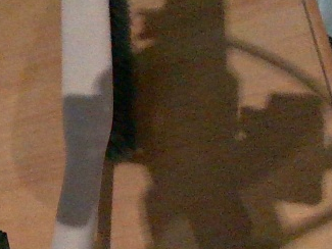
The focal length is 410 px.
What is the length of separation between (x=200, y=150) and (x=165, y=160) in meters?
0.028

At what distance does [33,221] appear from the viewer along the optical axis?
0.318 metres

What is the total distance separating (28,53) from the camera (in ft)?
1.240

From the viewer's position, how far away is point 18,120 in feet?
1.160

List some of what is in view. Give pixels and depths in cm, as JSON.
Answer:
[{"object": "brush", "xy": [85, 140], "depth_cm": 27.8}]

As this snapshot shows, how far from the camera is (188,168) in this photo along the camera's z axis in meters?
0.297

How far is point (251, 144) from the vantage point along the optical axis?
11.38 inches

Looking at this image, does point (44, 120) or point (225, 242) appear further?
point (44, 120)

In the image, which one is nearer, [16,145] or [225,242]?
[225,242]

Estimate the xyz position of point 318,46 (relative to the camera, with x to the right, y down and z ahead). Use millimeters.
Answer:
(107, -55, 299)

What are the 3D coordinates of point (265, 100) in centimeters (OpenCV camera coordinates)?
(7.1, -1.7, 29.6)

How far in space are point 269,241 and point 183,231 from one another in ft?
0.192

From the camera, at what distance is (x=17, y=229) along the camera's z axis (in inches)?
12.51

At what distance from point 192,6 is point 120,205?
17.1cm

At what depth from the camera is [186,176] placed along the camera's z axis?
11.67 inches

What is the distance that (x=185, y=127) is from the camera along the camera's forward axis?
12.11 inches

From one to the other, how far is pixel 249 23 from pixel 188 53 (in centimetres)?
5.1
